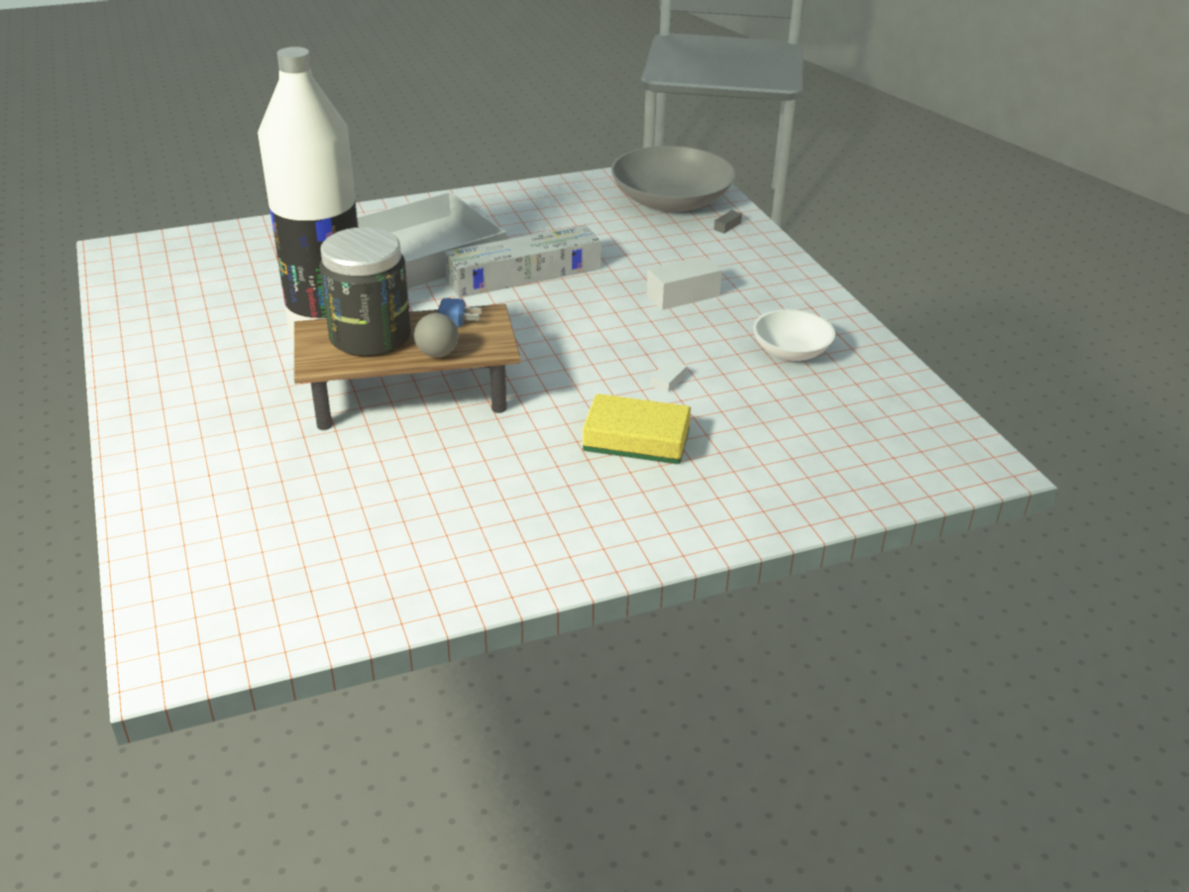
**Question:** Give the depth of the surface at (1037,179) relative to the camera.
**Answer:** 3.95 m

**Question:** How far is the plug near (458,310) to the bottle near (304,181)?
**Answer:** 0.20 m

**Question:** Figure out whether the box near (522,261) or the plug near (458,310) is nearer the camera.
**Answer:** the plug

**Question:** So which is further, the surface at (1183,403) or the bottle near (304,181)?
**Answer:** the surface at (1183,403)

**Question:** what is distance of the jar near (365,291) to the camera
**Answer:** 1.15 m

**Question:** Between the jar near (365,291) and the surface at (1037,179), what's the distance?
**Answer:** 3.33 m

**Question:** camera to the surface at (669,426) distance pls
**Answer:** 1.18 m

